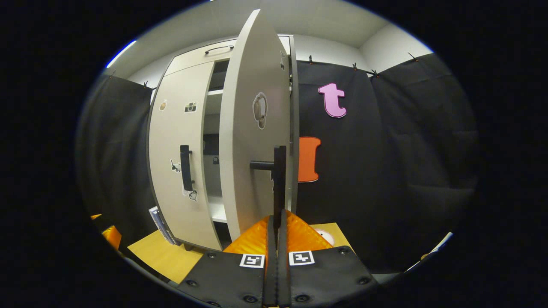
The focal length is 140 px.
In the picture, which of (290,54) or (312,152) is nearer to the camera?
(290,54)

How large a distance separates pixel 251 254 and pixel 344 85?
566mm

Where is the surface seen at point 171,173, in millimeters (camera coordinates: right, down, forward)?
(-174, 31, 179)

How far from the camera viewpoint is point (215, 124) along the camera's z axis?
32.9 cm

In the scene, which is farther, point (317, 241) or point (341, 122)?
point (341, 122)

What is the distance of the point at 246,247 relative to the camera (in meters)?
0.071

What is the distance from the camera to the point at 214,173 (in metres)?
0.346

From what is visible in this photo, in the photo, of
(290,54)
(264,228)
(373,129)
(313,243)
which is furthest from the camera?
(373,129)

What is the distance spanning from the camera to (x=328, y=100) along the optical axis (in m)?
0.398

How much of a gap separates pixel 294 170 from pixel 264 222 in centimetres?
8.4

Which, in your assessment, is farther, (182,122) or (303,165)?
(303,165)

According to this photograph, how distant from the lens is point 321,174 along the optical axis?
0.424 metres

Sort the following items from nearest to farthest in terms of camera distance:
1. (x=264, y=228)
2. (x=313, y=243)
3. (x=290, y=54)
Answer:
1. (x=313, y=243)
2. (x=264, y=228)
3. (x=290, y=54)

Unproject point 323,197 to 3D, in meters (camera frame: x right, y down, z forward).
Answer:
(0.166, 0.158, 0.432)

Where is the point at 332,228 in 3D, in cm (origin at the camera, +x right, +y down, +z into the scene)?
(20.1, 28.5, 39.1)

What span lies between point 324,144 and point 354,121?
0.153 m

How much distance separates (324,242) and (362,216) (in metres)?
0.513

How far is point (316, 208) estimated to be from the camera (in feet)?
1.432

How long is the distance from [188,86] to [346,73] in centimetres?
53.8

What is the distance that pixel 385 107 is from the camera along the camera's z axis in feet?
1.155

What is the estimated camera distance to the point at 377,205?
0.396 m

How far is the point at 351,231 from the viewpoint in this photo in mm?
429

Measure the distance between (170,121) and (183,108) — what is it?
3.6 centimetres
